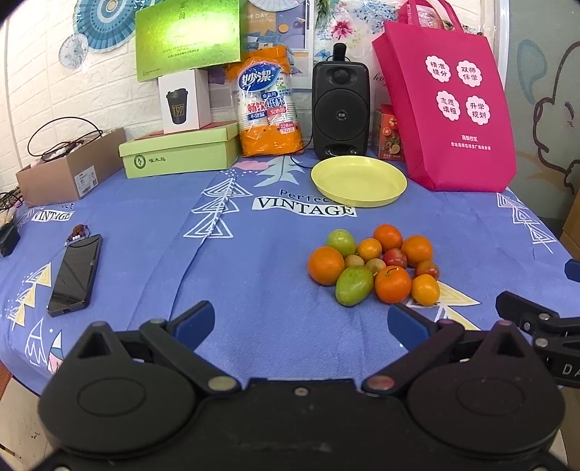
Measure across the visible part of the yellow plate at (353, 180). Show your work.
True size ≈ 18.0 cm
Edges: (311, 176), (406, 186)
Apparent size = √((406 - 311)² + (186 - 176)²) = 96 px
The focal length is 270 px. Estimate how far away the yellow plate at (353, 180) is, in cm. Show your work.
Depth = focal length · true size / apparent size = 270 · 18.0 / 96 = 50.6 cm
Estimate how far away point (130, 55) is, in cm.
51.2
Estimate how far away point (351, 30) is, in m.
0.512
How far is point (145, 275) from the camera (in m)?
0.309
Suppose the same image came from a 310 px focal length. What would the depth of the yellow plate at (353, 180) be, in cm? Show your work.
Depth = focal length · true size / apparent size = 310 · 18.0 / 96 = 58.1 cm
